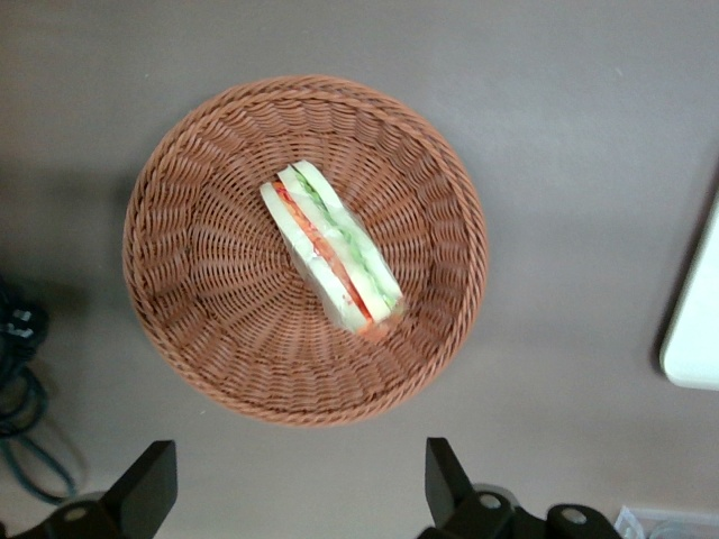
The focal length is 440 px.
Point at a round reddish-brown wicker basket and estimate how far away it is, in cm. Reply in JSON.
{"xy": [212, 282], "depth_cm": 39.4}
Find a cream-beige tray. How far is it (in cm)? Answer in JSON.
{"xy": [697, 326], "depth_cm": 44.9}
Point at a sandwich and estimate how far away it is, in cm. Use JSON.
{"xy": [333, 261], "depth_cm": 30.8}
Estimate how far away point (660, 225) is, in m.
0.421
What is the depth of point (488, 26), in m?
0.361
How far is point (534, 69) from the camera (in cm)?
37.3
